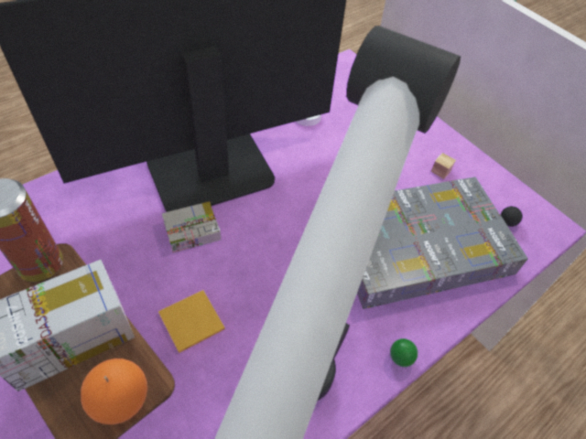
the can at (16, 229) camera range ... 52.9 cm
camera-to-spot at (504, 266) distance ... 84.1 cm
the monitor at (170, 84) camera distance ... 79.5 cm
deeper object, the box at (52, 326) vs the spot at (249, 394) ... the box at (52, 326)
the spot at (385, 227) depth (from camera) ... 86.6 cm
